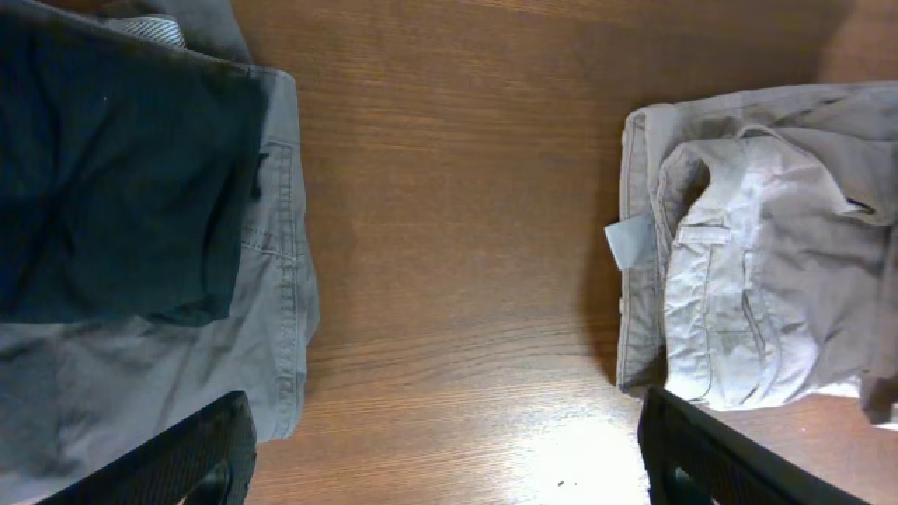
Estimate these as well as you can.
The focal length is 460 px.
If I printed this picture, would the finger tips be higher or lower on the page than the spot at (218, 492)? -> higher
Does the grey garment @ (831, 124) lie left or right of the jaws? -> right
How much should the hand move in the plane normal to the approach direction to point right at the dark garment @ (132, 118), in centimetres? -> left by 14.6 and up by 3.7
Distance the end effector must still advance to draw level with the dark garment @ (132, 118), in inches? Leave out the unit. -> 5.6
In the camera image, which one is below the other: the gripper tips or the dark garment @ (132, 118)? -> the gripper tips
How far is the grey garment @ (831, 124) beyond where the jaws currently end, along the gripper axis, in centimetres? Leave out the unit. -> 30.8
